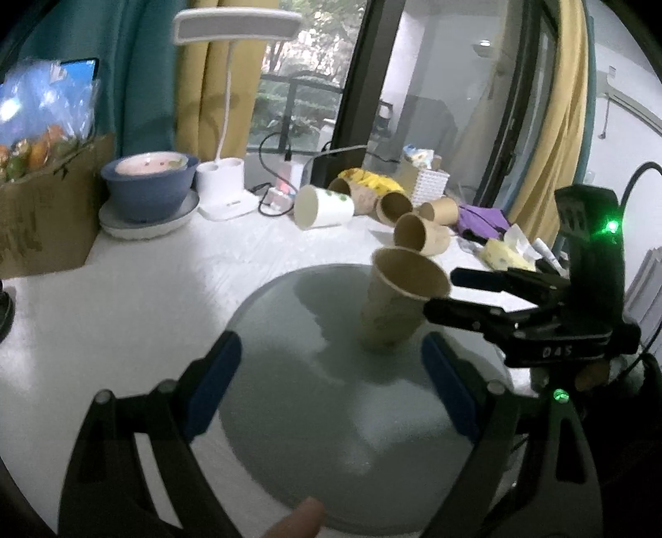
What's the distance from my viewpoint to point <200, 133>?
Somewhere near 34.1cm.

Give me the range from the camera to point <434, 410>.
Maybe 18.4cm.

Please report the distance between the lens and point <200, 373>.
Roughly 7.7cm from the viewpoint.

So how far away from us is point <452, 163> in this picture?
It's 86.2cm away.

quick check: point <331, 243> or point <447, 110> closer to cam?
Point <331, 243>, by the look of it.

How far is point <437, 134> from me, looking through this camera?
72.5cm.

